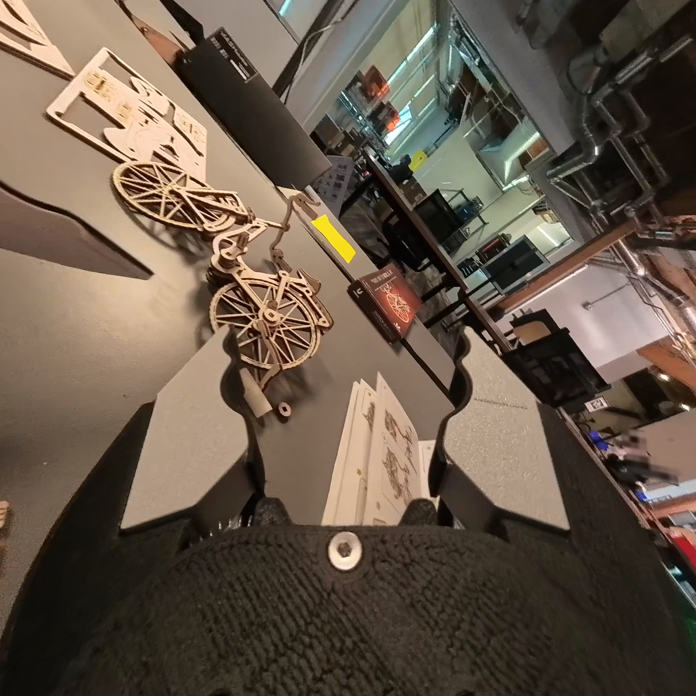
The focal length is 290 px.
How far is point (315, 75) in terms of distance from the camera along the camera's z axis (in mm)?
4172

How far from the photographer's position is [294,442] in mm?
169

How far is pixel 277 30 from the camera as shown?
3.455 m

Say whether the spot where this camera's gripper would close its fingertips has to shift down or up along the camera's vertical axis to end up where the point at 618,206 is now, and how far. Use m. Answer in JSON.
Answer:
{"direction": "up", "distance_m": 1.968}

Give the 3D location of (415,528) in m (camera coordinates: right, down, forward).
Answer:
(0.012, 0.033, 0.053)

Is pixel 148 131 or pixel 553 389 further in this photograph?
pixel 553 389

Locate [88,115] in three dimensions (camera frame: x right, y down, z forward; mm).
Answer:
(-175, -157, 197)

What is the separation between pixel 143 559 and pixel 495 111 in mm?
6645

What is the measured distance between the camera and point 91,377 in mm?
113

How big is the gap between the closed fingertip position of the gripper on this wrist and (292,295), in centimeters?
6.8

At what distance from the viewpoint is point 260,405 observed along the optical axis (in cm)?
15.6

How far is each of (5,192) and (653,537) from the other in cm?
540.4

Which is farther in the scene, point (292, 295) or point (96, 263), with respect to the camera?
point (292, 295)

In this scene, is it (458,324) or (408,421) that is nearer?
(408,421)

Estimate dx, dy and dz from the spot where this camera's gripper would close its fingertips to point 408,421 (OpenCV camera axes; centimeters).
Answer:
(5.4, 7.9, 10.6)

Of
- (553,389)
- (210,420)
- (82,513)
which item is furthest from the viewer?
(553,389)

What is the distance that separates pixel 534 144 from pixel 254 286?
646.1 centimetres

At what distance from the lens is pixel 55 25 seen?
0.740 feet

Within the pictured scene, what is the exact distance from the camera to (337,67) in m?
4.076

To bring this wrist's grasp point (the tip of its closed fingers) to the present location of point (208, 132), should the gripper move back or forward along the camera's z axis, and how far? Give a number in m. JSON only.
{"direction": "forward", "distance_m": 0.171}

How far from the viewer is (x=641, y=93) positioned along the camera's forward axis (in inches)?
125.09

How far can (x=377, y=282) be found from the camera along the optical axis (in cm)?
41.6

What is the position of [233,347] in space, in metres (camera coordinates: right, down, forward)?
(-0.045, 0.000, 0.116)

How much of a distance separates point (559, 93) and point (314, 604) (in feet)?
17.860

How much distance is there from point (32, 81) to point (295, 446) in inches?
10.65

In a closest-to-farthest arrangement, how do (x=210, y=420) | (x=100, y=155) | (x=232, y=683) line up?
(x=232, y=683)
(x=210, y=420)
(x=100, y=155)

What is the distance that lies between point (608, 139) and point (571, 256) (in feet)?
4.510
